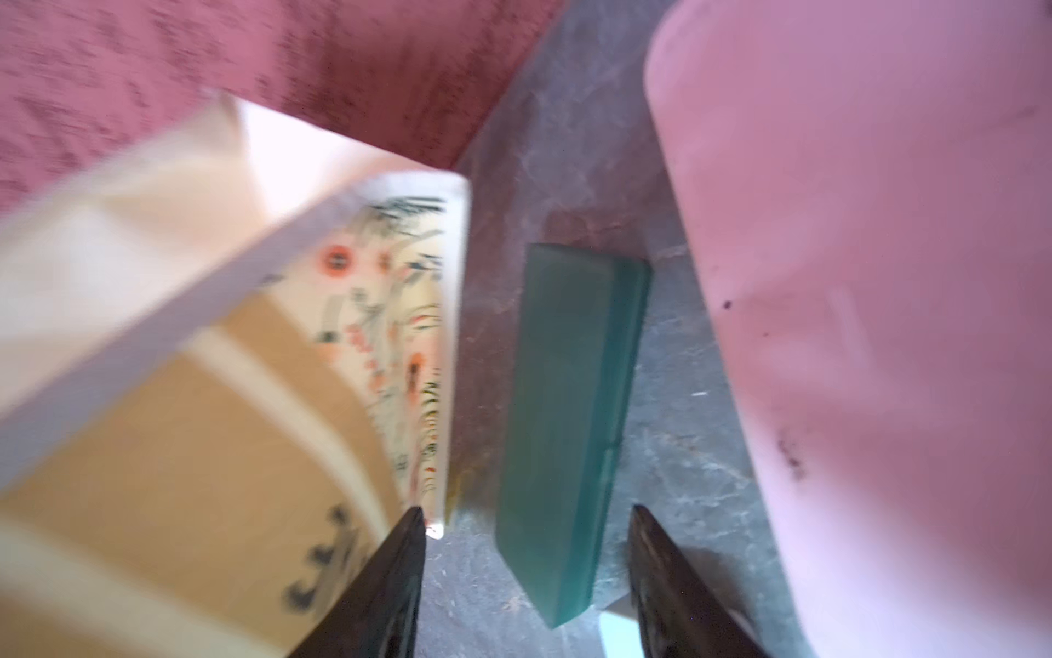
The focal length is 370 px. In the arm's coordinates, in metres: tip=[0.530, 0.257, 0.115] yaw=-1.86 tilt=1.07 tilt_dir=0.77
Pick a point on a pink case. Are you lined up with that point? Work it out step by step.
Pink case: at (882, 285)
Spot straight below the gripper: (729, 456)
Error right in the picture ≈ 0.051 m
Error up in the picture ≈ 0.059 m
Picture right, in the arm's axes = (cos(yaw), sin(yaw)) = (cos(-1.86), sin(-1.86)) = (-0.285, -0.958)
Picture up, in the arm's axes = (-sin(yaw), cos(yaw)) = (0.958, -0.285)
Move = error right × picture right + error up × picture up = 0.051 × (-0.285, -0.958) + 0.059 × (0.958, -0.285) = (0.042, -0.066) m
Target = tip + move = (0.530, 0.257) + (0.042, -0.066) = (0.572, 0.191) m
Distance to move = √(0.042² + (-0.066)²) = 0.078 m
Lined up (within 0.02 m)? 0.078 ≥ 0.02, so no
